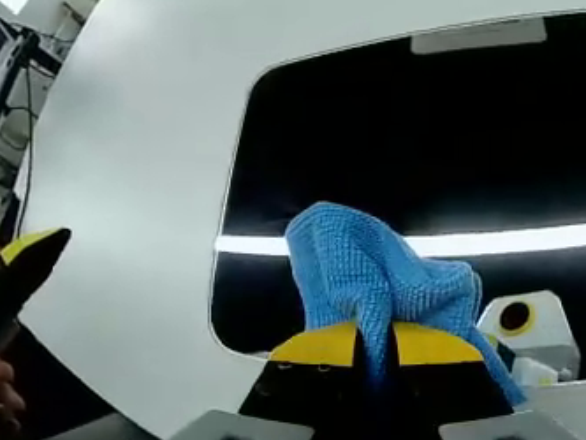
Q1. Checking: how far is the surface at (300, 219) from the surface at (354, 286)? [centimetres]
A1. 3.6

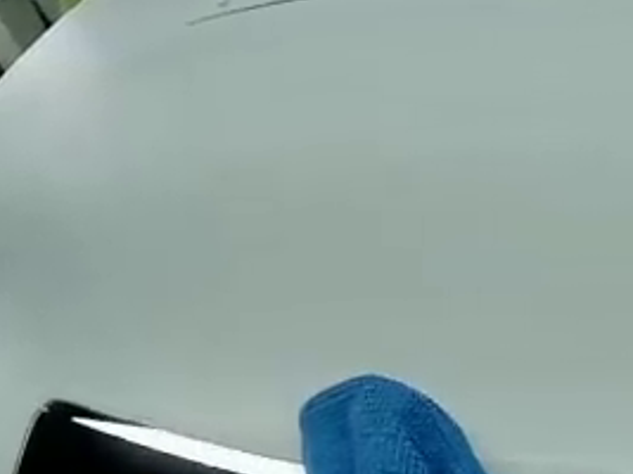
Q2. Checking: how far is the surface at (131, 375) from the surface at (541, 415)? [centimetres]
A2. 15.7

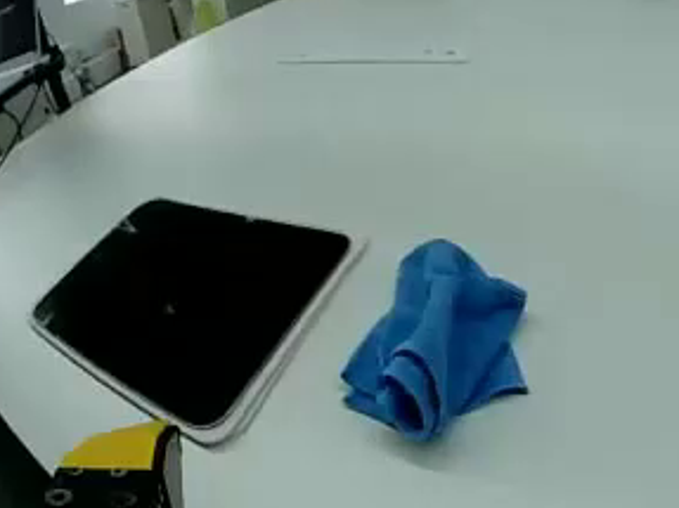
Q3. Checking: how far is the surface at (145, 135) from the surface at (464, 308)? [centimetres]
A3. 50.7

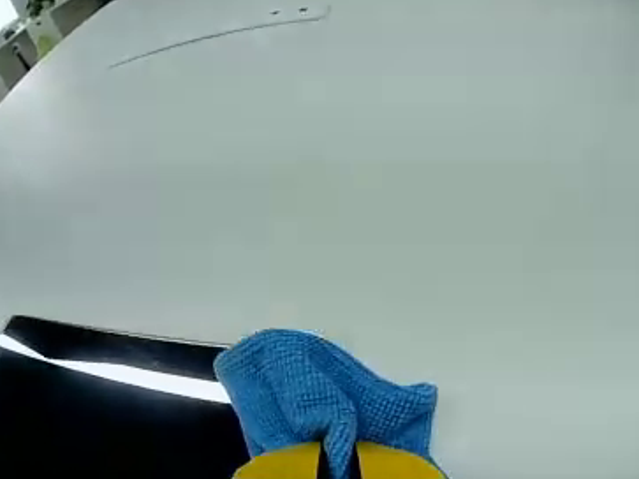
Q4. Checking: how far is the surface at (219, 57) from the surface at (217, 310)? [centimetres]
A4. 27.8

